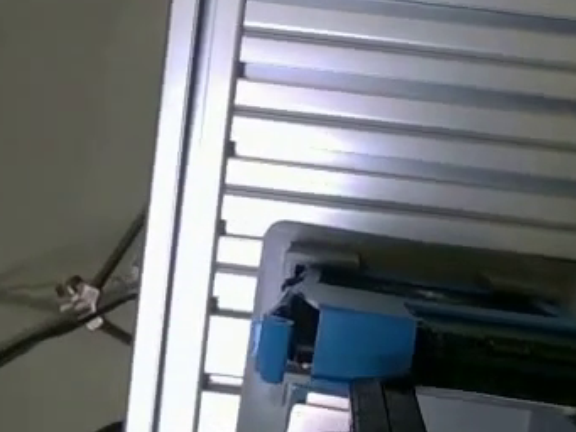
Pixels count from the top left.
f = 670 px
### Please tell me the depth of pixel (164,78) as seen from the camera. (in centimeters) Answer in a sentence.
Pixel (164,78) appears at a camera distance of 34 cm.

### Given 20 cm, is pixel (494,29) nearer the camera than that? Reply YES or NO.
NO

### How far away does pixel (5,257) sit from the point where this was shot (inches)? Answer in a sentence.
Pixel (5,257) has a depth from the camera of 47 in.

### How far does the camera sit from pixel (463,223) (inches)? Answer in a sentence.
In camera coordinates, pixel (463,223) has a depth of 13 in.

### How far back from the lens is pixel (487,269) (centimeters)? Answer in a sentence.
The camera is separated from pixel (487,269) by 33 cm.

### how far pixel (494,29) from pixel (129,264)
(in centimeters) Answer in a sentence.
The vector from pixel (494,29) to pixel (129,264) has a length of 92 cm.

